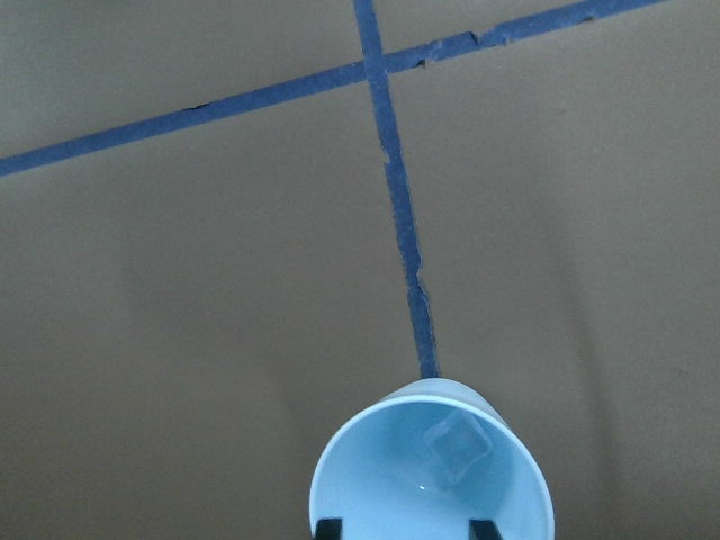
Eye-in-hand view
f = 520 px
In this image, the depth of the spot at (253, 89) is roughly 26.4 centimeters.
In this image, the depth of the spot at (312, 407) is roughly 25.7 centimeters.
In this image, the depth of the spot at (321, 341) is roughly 25.6 centimeters.
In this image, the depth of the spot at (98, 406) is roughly 28.1 centimeters.
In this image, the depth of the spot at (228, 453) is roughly 26.6 centimeters.
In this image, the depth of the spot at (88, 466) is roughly 28.2 centimeters.
